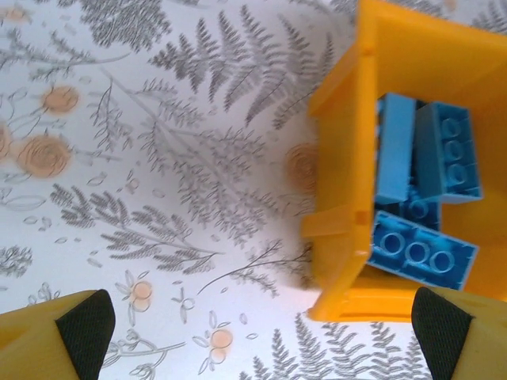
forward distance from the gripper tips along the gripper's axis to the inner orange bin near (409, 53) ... 5.6 in
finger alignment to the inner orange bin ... right: 3.7 in, up: 2.6 in
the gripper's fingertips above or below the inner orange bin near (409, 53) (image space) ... below
